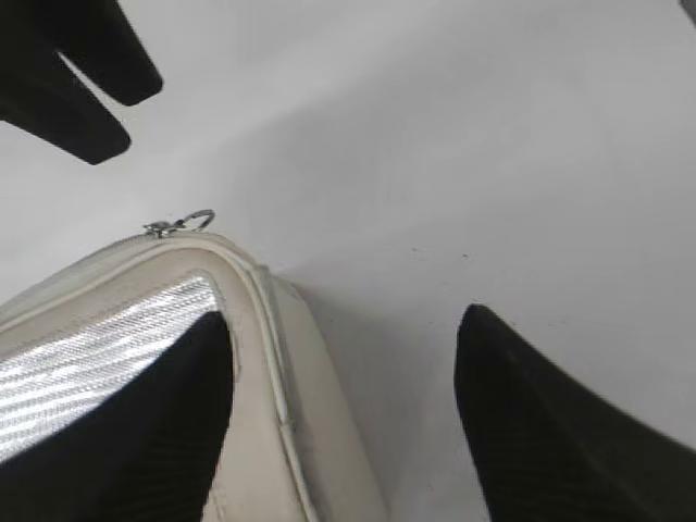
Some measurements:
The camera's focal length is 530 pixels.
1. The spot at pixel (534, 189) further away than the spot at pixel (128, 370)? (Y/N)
Y
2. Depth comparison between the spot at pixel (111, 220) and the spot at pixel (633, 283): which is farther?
It's the spot at pixel (111, 220).
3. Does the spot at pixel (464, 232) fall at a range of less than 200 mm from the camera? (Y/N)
N
